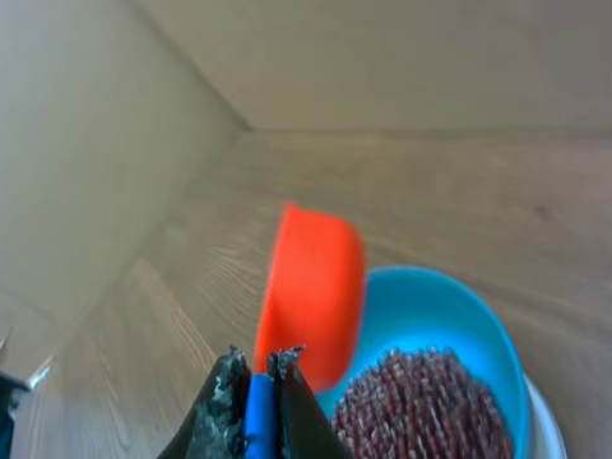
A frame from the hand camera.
Comparing how far the surface at (603, 388) and the surface at (269, 219) are from the camera, the nearer is the surface at (603, 388).
The surface at (65, 193) and the surface at (499, 246) sit about 31.4 inches from each other.
The front-to-back separation from the surface at (375, 435) back to the surface at (65, 193) is 20.9 inches.
The distance from the camera to the surface at (499, 246) is 14.5 inches.
The vector from the surface at (375, 435) to the surface at (603, 388) has a length of 5.5 inches.
The z-distance from the camera to the surface at (597, 190) is 13.6 inches.
